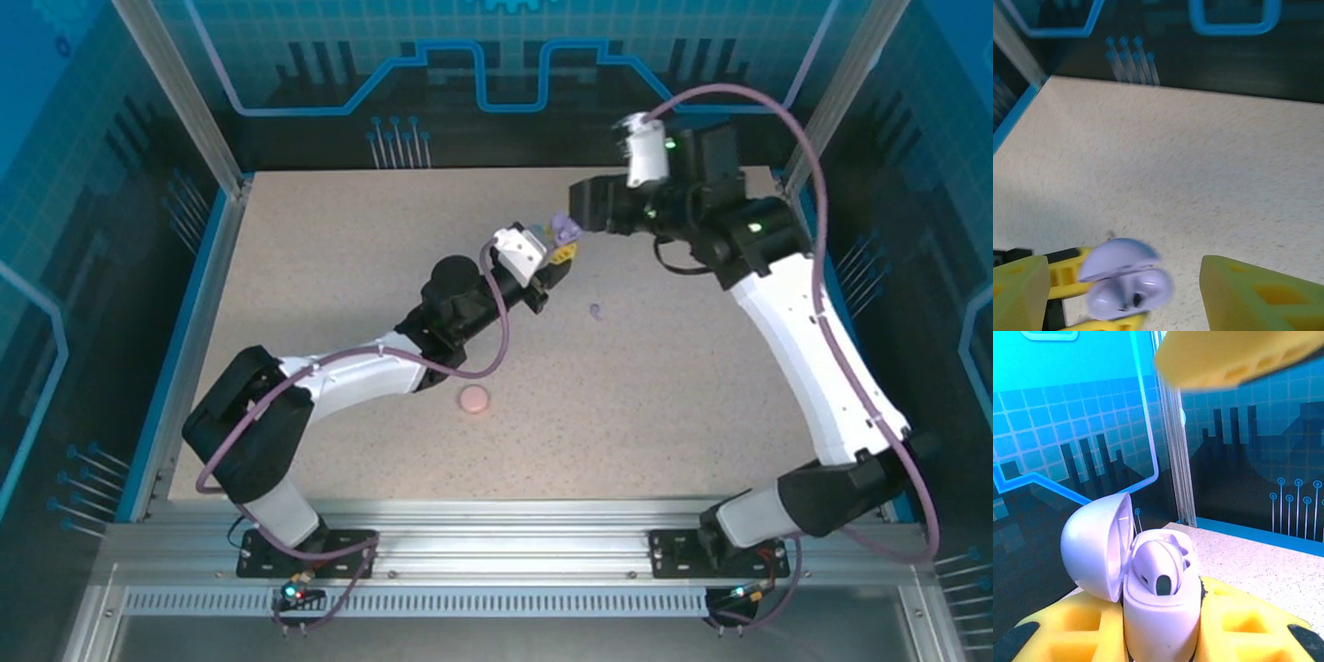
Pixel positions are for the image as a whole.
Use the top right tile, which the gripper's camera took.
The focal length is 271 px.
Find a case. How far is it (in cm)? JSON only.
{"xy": [1126, 284], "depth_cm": 14.9}
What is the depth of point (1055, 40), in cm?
70.2
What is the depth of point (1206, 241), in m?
0.443
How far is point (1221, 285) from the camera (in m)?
0.075
